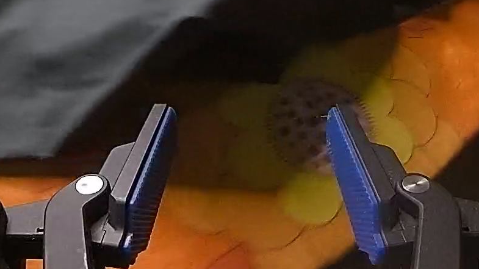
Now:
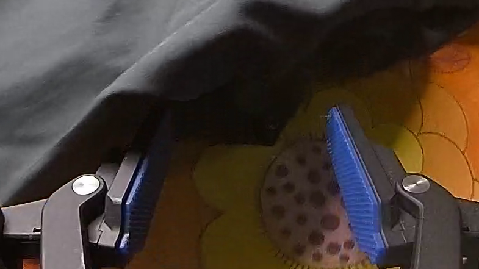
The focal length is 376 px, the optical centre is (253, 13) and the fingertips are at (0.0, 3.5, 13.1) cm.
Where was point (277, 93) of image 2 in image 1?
[281, 43]
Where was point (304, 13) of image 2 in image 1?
out of view
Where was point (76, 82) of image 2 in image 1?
[127, 37]
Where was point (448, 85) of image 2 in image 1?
[414, 47]
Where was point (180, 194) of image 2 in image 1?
[207, 119]
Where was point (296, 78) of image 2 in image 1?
[291, 37]
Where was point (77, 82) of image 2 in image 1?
[128, 37]
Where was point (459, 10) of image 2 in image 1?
out of view
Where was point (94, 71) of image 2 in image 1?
[140, 28]
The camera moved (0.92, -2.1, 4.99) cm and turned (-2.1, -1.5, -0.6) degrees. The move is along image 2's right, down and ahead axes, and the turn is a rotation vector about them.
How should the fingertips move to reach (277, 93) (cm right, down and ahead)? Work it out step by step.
Match in image 1: (281, 43)
Lens distortion: small
With the camera's turn undone = (281, 43) rotated by (2.1, 1.5, 0.6) degrees = (291, 30)
Shift in y = 30 - 93 = -63 px
Pixels from centre = 30 - 13 = 17 px
Depth = (focal length * move down - pixels from centre * move ahead) / shift = (376 * (-2.1) - 17 * 4.99) / (-63) = (-789.6 - 84.83) / (-63) = -874.43 / (-63) = 13.9 cm
Right of the camera = (x - centre x) * depth / focal length = (277 - 253) * 13.9 / 376 = 0.9 cm
Down from the camera = (y - centre y) * depth / focal length = (93 - 13) * 13.9 / 376 = 3.0 cm
Offset = (right, down, depth) - fingertips = (0.9, 3.0, 13.9) - (0.0, 3.5, 13.1) = (0.9, -0.5, 0.8) cm
Is that point where the fingertips would close? maybe
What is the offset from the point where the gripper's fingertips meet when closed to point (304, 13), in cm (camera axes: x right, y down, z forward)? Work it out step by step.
Match in image 1: out of view, so can't triangulate
Estimated depth ~ 11.2 cm
Right of the camera = (x - centre x) * depth / focal length = (304 - 253) * 11.2 / 376 = 1.5 cm
Down from the camera = (y - centre y) * depth / focal length = (13 - 13) * 11.2 / 376 = 0.0 cm
Offset = (right, down, depth) - fingertips = (1.5, 0.0, 11.2) - (0.0, 3.5, 13.1) = (1.5, -3.5, -1.9) cm
Is that point where the fingertips would close? no
